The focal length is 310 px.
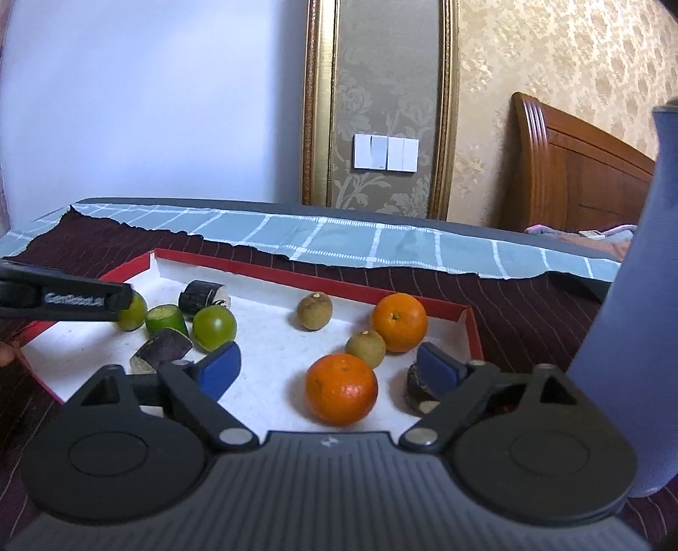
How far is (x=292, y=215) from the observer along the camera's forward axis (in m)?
0.52

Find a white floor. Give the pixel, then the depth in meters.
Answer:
(272, 353), 0.225 meters

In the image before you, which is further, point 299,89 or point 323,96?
point 299,89

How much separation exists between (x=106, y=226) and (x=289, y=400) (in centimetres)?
50.5

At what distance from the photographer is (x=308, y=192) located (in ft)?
2.60

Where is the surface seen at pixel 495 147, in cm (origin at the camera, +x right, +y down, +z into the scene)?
(52.3, -37.7, 83.7)

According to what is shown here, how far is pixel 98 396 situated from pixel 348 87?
81.4cm

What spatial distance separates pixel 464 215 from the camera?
923 millimetres

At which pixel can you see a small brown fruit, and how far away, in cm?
[365, 349], 19.8 cm

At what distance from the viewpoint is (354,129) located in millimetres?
750

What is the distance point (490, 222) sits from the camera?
36.91 inches

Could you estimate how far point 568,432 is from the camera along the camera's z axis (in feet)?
0.15

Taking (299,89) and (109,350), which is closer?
(109,350)

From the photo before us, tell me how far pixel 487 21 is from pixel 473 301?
3.088 feet

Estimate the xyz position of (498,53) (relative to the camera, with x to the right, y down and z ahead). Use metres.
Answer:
(0.527, -0.667, 0.707)

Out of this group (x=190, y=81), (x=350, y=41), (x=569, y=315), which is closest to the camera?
(x=569, y=315)

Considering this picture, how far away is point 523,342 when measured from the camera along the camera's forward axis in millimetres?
238

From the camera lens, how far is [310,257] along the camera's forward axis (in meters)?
0.40

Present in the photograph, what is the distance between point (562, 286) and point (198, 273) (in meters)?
0.43
